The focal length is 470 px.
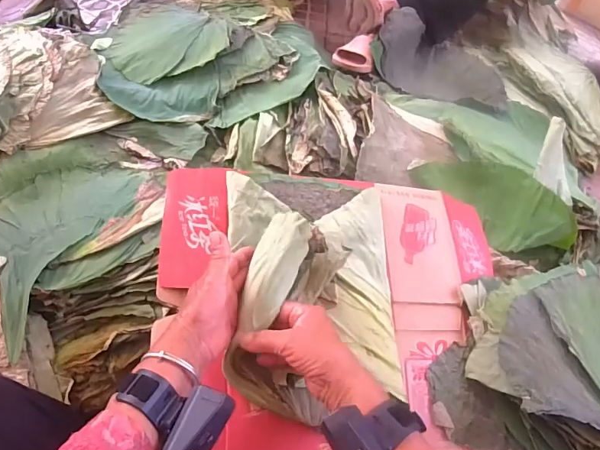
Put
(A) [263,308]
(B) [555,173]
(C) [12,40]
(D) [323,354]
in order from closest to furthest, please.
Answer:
(D) [323,354] → (A) [263,308] → (B) [555,173] → (C) [12,40]

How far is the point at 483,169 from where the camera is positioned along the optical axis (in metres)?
0.79

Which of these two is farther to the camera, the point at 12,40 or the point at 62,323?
the point at 12,40

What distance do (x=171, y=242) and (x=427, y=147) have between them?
1.826 ft

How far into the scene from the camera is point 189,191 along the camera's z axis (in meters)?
0.59

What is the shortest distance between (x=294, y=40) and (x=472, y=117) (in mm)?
443

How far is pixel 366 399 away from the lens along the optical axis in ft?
1.21

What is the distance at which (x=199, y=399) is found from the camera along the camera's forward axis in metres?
0.34

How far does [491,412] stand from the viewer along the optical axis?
0.52 m

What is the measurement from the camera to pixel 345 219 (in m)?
0.59

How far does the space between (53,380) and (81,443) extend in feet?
1.09

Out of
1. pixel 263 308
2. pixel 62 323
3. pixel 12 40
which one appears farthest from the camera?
pixel 12 40

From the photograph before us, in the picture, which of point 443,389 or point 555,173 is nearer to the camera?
point 443,389

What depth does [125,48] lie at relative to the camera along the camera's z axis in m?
1.07

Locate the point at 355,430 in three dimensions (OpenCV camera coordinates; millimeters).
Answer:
(44, 149, 320)

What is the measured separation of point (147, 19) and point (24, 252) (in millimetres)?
747

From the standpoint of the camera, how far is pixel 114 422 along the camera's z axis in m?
0.31

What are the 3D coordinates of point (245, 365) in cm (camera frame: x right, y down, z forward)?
(-5.6, 14.6, 47.2)

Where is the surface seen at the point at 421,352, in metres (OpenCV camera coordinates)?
(0.151, 0.151, 0.545)

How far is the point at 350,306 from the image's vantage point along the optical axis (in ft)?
1.71

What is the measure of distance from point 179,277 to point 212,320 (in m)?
0.14

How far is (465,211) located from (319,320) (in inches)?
14.94

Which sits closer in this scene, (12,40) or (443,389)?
(443,389)
